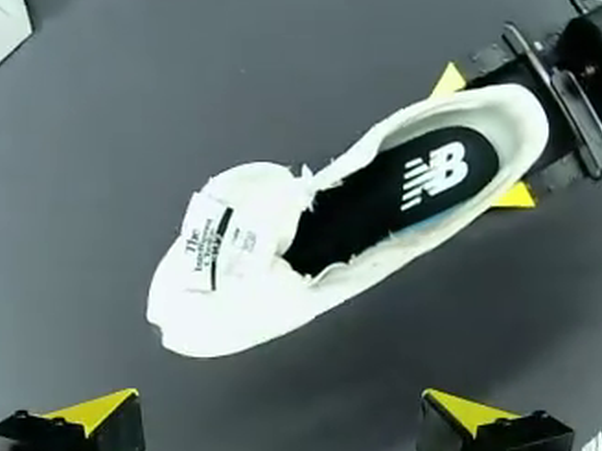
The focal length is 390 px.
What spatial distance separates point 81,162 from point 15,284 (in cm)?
14.3

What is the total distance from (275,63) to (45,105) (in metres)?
0.227

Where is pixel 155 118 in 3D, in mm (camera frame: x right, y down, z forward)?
(-121, -91, 303)

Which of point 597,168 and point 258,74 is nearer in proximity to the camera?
point 597,168

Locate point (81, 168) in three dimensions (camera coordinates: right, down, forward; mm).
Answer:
(-194, -54, 305)

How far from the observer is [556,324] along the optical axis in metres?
0.288

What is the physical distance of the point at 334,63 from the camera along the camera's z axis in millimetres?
298

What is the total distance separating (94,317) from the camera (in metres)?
0.304

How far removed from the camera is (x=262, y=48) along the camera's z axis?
0.985 ft

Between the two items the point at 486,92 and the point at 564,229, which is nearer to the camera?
the point at 486,92

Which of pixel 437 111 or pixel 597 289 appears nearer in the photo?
pixel 437 111

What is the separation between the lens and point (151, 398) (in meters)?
0.301

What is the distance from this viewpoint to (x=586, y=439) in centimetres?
28.4

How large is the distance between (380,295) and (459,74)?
0.179 meters

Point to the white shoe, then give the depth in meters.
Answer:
(339, 232), 0.262 meters

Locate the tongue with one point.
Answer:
(223,242)

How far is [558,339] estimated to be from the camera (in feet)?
0.943

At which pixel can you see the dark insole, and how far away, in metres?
(426, 183), 0.256 metres

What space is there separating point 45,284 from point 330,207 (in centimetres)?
27.1

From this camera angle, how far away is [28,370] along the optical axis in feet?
1.005
